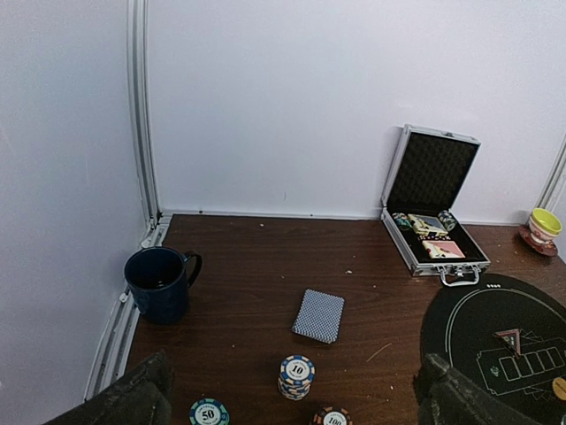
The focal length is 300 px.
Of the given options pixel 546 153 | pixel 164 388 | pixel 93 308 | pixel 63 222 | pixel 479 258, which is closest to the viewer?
pixel 164 388

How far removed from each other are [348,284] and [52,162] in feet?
1.629

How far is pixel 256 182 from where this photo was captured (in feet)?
2.153

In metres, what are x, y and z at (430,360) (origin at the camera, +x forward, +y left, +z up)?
(0.087, -0.048, -0.048)

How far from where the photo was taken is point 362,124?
60.0 cm

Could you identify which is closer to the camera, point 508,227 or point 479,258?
point 479,258

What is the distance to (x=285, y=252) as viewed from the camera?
57.5 centimetres

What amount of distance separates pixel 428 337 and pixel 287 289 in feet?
0.824

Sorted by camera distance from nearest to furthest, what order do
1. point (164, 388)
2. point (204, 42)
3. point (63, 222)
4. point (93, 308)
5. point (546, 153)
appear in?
point (164, 388)
point (63, 222)
point (93, 308)
point (204, 42)
point (546, 153)

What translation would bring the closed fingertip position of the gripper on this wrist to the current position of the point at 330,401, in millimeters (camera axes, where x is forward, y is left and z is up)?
(243, -50, -180)

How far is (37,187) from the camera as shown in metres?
0.253

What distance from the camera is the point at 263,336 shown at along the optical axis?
1.353ft

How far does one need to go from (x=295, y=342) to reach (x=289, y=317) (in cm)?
4.6

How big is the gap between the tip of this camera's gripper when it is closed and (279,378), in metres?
0.273

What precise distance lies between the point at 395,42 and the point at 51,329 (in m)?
0.746

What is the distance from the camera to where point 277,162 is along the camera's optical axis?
63.3cm

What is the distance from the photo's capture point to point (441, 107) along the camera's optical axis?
0.586 m

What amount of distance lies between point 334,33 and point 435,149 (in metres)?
0.328

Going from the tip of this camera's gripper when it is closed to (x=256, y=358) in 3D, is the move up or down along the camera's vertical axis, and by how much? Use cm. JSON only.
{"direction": "down", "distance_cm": 13.5}

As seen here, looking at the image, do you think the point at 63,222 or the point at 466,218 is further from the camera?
the point at 466,218

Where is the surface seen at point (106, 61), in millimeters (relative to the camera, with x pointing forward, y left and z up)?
(368, 295, 256)

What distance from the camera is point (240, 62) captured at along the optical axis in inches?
19.93

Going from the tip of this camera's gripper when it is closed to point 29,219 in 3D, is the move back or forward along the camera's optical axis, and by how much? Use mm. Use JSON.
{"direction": "forward", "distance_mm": 148}

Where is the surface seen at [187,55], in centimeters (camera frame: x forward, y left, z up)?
(48.5, 19.7, 31.6)

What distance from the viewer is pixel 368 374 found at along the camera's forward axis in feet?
1.221

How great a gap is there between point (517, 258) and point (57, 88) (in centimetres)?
99.6
